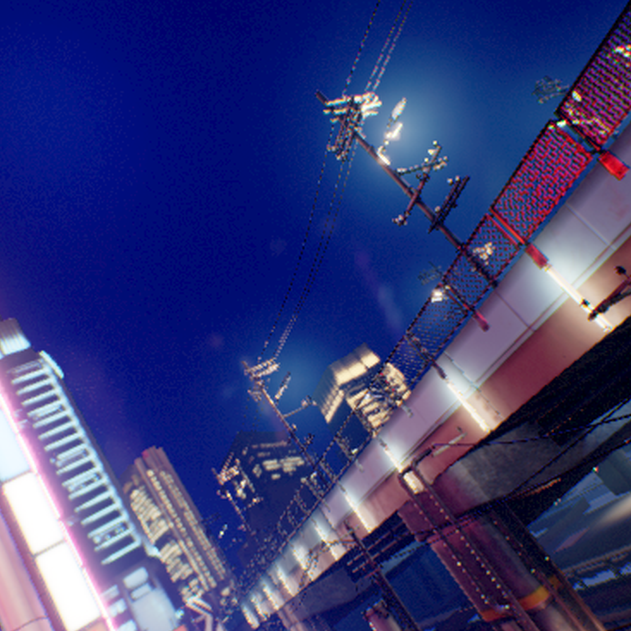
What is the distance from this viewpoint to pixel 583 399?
1635cm

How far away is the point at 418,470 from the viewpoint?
1736 cm

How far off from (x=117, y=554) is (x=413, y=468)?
63.4 metres

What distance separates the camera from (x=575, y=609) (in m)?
15.4

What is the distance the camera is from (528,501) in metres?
18.1

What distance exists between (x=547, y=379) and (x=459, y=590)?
52272 millimetres

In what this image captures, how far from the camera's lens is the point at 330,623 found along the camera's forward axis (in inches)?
1345

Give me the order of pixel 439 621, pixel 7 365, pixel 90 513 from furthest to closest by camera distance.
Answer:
pixel 7 365
pixel 90 513
pixel 439 621

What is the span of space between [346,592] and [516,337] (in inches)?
1068

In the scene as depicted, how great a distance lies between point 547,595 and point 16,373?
81.0m

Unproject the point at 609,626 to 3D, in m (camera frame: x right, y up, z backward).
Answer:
(14.08, -14.96, -25.08)

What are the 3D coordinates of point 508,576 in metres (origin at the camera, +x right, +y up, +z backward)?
(5.75, -7.84, -15.75)

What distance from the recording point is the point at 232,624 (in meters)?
53.2

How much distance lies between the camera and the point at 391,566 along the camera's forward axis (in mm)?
35975

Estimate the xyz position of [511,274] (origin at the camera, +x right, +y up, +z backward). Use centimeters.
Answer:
(467, 91, -1320)

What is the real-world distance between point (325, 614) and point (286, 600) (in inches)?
131

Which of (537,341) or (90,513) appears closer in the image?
(537,341)

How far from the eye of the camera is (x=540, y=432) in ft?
59.1

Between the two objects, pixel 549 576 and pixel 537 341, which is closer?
pixel 537 341

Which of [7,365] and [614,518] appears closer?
[614,518]

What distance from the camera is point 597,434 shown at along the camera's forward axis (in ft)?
61.6

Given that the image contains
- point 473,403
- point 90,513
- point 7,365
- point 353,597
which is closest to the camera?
point 473,403

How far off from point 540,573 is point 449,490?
134 inches
